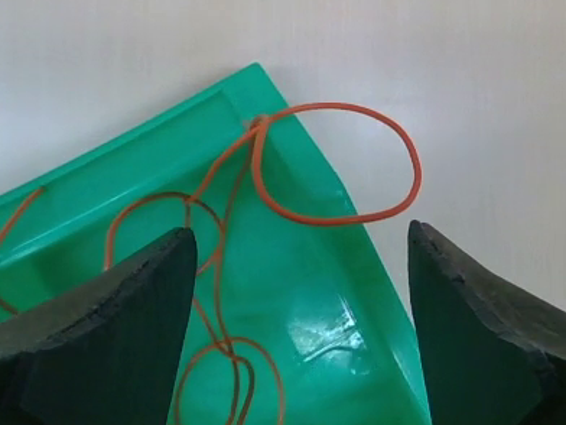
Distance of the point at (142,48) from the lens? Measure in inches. 8.4
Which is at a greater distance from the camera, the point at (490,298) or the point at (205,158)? point at (205,158)
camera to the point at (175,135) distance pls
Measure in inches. 7.2
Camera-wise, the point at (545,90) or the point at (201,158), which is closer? point at (201,158)
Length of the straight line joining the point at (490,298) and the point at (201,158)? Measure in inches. 4.3
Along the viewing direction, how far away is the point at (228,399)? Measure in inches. 9.5
